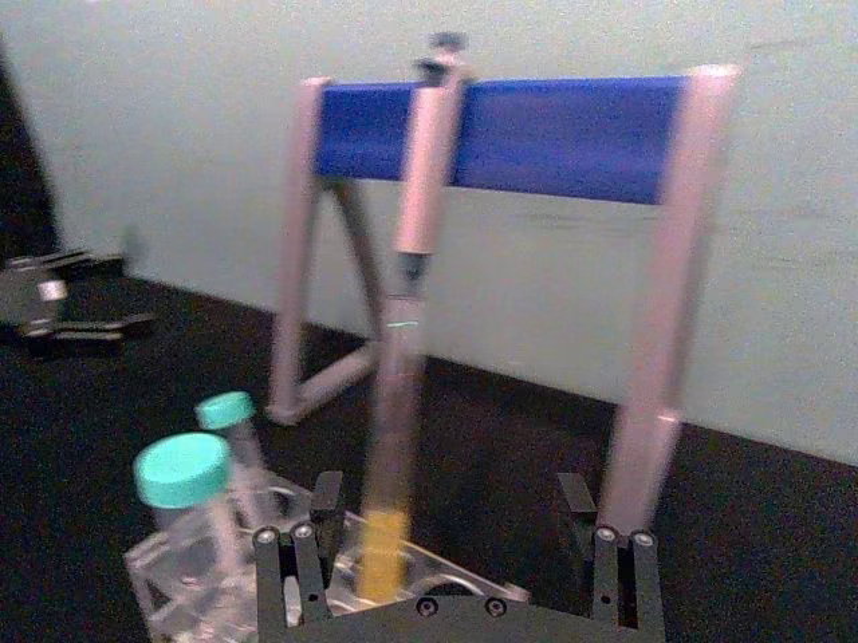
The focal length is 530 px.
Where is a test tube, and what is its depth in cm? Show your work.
Position in the image: (182, 469)
Edges: (178, 434), (194, 588)
Size in pixels = √((194 - 178)² + (588 - 434)²) = 155 px
Physical size ≈ 6.5 cm
Depth = focal length · physical size / size in pixels = 530 · 6.5 / 155 = 22.2 cm
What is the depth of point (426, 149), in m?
0.33
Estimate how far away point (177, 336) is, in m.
0.62
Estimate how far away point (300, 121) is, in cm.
40.7
